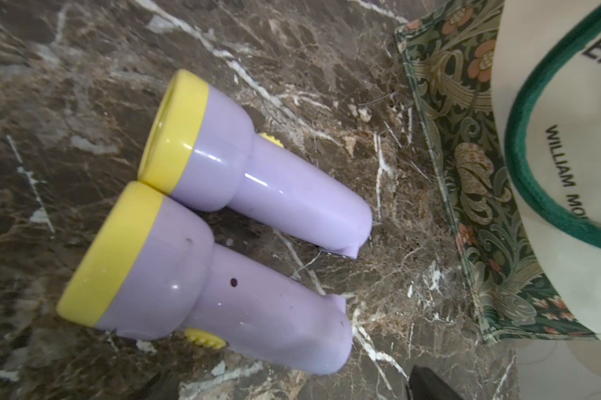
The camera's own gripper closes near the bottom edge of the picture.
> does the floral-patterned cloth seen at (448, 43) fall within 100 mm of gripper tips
No
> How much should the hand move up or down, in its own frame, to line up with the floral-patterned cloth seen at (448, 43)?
Up 126 mm
